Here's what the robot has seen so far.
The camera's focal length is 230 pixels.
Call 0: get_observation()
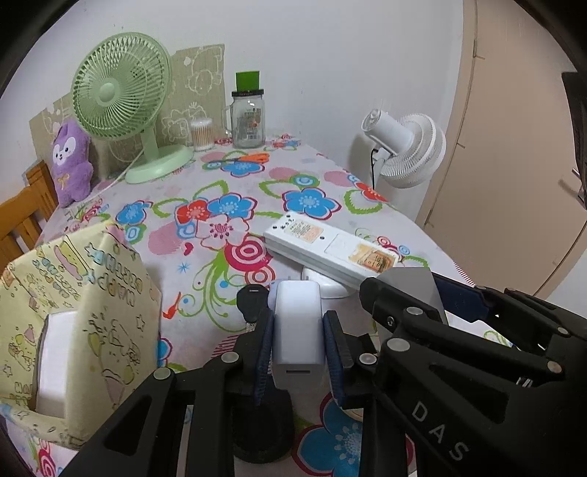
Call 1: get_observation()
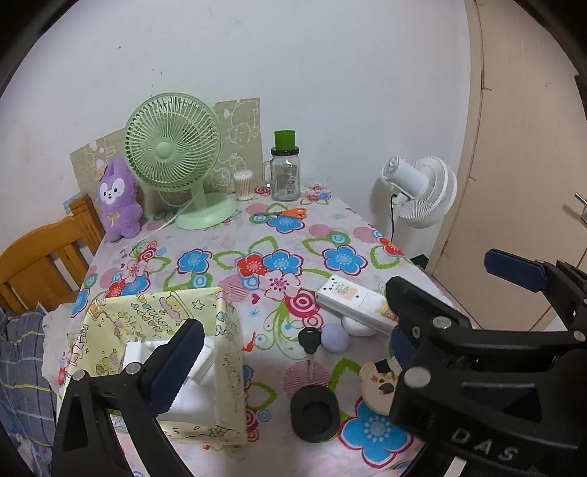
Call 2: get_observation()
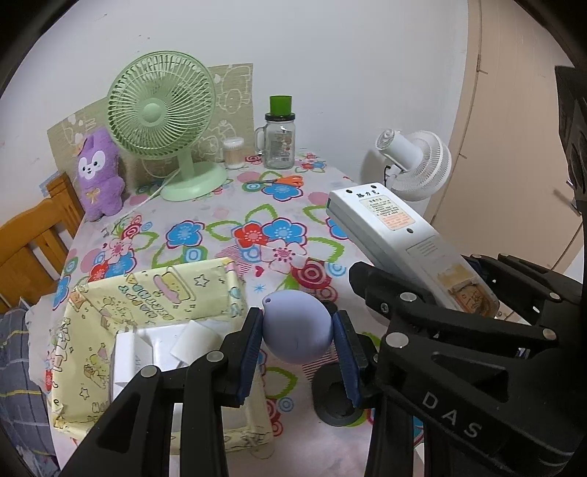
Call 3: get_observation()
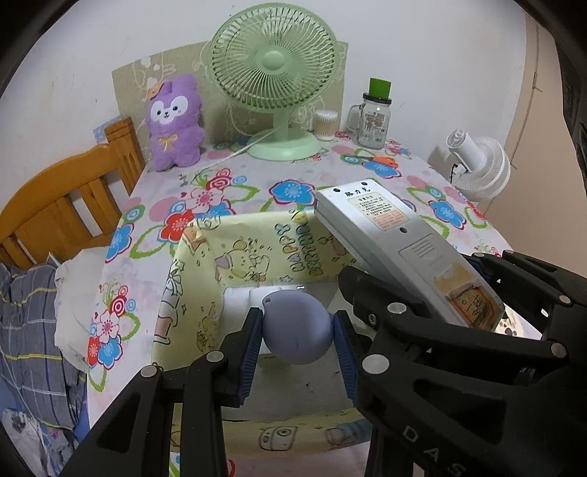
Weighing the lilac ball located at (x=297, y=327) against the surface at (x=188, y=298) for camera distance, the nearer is the lilac ball located at (x=297, y=327).
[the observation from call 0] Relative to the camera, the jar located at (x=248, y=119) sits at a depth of 42 cm.
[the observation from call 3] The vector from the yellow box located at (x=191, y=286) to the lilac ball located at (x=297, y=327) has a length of 8 cm.
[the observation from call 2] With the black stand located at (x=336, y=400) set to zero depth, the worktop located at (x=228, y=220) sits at 20 cm.
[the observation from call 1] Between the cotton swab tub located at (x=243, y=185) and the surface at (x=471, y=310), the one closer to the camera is the cotton swab tub located at (x=243, y=185).
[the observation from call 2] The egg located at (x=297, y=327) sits 11 cm from the camera.
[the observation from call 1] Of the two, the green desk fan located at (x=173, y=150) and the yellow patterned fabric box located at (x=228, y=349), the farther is the green desk fan.
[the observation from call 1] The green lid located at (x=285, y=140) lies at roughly 50 cm from the camera.
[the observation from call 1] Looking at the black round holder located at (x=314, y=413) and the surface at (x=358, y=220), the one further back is the surface at (x=358, y=220).
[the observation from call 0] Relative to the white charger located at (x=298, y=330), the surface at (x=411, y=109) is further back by 59 cm.
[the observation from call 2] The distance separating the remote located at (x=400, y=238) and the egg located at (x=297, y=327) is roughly 7 cm.
